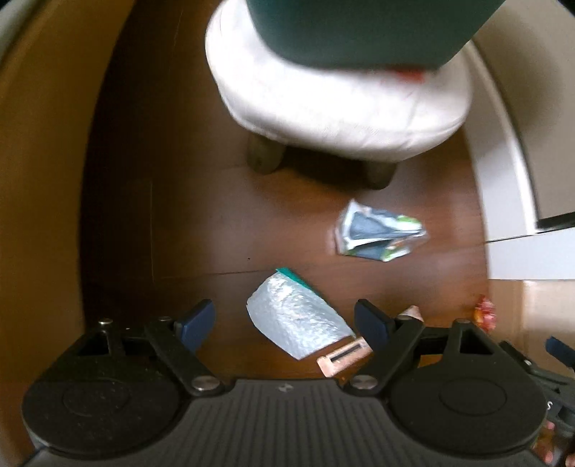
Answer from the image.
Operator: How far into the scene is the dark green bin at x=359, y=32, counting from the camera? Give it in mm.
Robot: approximately 140 millimetres
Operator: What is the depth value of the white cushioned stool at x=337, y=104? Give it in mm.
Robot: approximately 170 millimetres
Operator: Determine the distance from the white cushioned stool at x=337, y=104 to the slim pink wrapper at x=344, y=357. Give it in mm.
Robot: approximately 299 millimetres
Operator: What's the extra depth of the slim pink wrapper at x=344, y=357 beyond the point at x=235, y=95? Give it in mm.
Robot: approximately 146 millimetres
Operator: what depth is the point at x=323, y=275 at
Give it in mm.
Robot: approximately 334 millimetres
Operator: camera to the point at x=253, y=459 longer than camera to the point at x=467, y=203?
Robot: no
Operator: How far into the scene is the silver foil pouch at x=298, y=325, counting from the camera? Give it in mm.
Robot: approximately 320 millimetres
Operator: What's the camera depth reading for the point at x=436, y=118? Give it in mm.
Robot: approximately 173 millimetres
